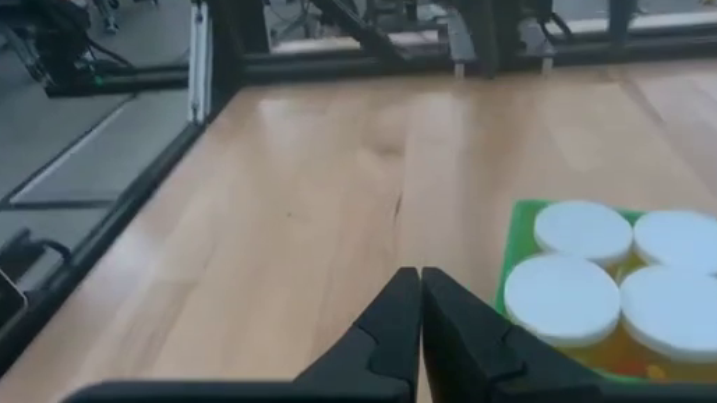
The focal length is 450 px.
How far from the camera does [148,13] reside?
424.8cm

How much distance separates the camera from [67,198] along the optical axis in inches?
81.74

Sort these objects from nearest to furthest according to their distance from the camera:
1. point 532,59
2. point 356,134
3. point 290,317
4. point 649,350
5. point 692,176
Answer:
point 649,350 → point 290,317 → point 692,176 → point 356,134 → point 532,59

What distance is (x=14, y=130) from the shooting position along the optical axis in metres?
2.889

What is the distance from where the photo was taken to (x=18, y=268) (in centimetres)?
31.1

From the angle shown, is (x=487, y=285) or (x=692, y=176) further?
(x=692, y=176)

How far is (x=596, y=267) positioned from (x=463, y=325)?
148 mm

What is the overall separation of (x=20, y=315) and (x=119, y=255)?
0.246ft

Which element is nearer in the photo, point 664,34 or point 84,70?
point 664,34

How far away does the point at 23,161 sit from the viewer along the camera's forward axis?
249.3cm

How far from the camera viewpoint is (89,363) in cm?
27.2

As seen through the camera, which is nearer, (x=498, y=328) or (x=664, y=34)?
(x=498, y=328)

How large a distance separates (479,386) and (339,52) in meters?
0.606

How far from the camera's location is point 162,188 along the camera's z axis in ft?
1.415

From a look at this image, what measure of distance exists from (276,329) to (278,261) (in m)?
0.063

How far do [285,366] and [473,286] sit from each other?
0.124 meters

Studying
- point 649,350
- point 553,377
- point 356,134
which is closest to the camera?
point 553,377

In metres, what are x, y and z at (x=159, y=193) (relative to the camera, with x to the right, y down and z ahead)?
(-0.182, -0.007, 0.425)

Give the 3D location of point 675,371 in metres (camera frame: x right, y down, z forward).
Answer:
(0.118, 0.063, 0.160)

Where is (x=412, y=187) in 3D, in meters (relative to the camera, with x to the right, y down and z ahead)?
(0.046, -0.011, 0.383)

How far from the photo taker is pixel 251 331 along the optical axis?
0.909ft

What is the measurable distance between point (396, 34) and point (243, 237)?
0.453 metres

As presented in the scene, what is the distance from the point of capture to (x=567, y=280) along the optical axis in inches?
7.42
